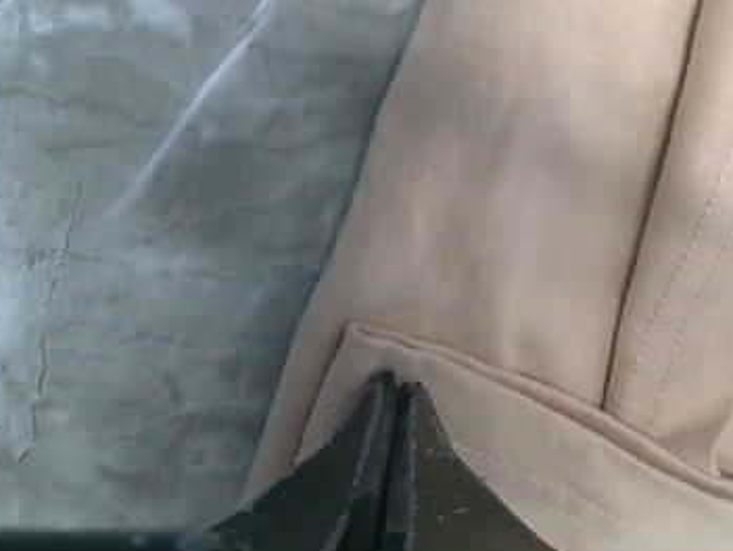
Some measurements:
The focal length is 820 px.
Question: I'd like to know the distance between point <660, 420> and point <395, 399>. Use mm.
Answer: approx. 66 millimeters

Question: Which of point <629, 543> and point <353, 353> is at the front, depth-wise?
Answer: point <353, 353>

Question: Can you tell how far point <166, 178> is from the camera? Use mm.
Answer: approx. 131 millimeters

